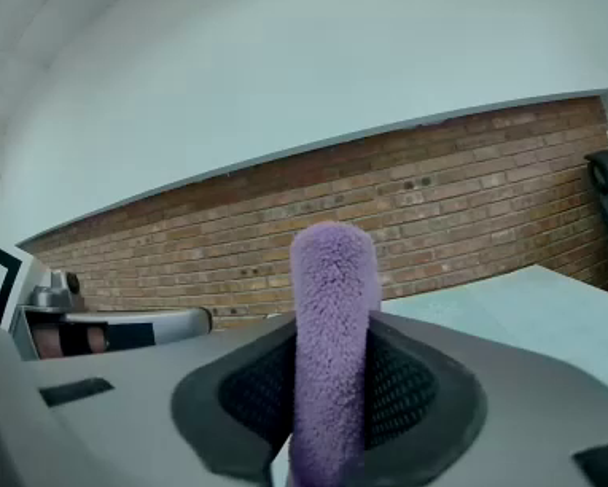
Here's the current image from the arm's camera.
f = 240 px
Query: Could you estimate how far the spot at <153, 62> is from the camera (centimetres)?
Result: Somewhere near 96.6cm.
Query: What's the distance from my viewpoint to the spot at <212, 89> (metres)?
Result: Maybe 0.894m.
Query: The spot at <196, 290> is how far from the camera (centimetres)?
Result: Estimated at 120.7cm.
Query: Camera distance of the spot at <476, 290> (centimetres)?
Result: 75.9cm from the camera.
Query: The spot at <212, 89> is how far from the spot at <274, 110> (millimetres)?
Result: My estimate is 335mm.
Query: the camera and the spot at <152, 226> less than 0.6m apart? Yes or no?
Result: no
